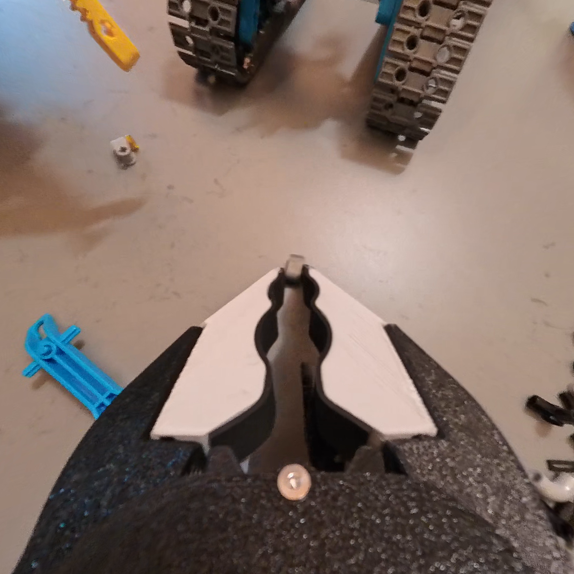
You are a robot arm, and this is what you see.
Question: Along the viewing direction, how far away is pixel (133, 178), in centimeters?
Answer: 17.4 cm.

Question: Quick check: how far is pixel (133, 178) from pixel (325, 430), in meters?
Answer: 0.174 m.

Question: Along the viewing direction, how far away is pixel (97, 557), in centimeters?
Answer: 4.2 cm.

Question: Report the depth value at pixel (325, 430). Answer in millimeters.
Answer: 72 mm.

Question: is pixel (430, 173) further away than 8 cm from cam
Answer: Yes.

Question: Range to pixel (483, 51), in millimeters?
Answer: 209 mm.

